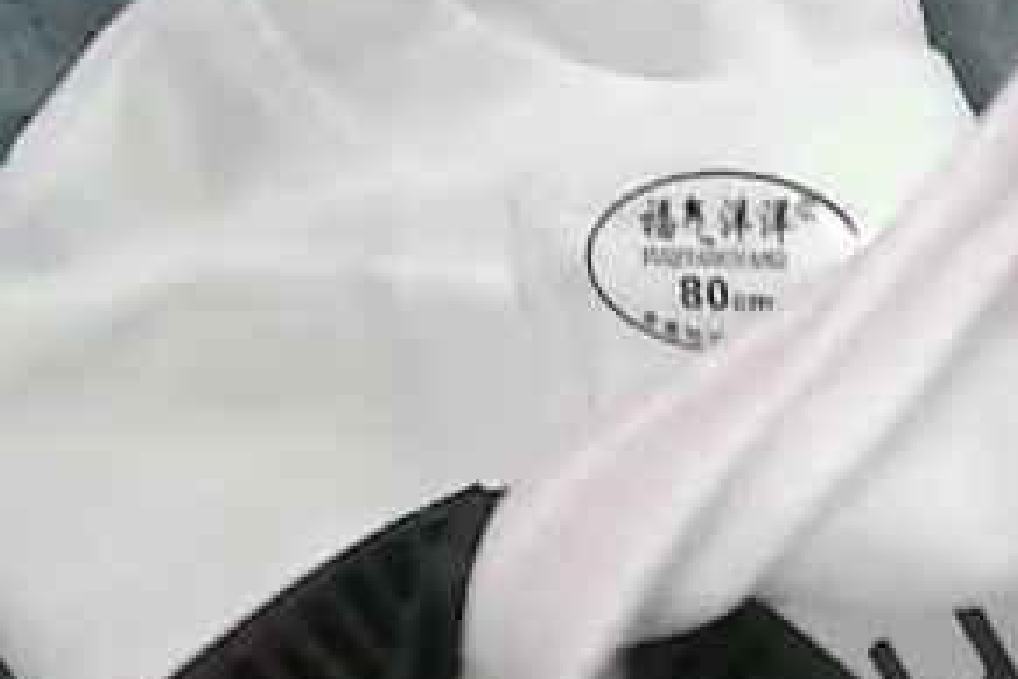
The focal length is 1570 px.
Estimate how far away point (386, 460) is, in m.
0.169
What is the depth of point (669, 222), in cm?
17.6
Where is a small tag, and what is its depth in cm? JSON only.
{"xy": [697, 257], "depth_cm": 17.6}
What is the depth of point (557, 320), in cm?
17.5
